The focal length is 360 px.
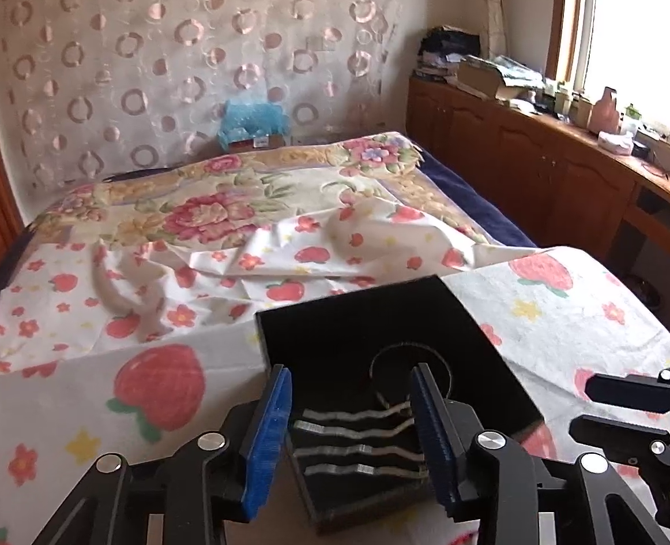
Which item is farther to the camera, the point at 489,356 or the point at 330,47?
the point at 330,47

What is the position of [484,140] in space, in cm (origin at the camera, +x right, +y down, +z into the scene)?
(72.7, -66.1, 155.9)

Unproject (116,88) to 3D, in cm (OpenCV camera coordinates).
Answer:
(-114.6, -96.0, 140.7)

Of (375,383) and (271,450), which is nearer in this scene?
(271,450)

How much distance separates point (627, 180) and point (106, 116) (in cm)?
236.0

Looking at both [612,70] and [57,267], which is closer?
[57,267]

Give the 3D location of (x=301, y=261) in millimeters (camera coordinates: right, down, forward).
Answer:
(-75, -24, 789)

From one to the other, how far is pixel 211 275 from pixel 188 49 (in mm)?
1443

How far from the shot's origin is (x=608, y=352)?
0.249 meters

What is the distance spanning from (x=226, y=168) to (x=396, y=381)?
3.740 ft

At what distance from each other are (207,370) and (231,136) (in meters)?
1.777

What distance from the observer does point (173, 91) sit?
5.117 feet

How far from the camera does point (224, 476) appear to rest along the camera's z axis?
69 millimetres

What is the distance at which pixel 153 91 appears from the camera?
59.32 inches

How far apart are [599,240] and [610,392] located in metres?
1.282

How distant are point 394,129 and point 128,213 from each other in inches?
67.70

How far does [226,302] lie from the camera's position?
2.061ft

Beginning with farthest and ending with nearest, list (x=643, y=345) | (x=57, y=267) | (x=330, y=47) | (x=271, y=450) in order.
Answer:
(x=330, y=47), (x=57, y=267), (x=643, y=345), (x=271, y=450)

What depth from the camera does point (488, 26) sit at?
1.521 meters

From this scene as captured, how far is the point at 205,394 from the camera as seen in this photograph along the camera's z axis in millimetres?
227

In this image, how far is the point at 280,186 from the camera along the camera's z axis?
1.097 m

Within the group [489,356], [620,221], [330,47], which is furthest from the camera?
[330,47]

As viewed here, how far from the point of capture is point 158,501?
61 millimetres
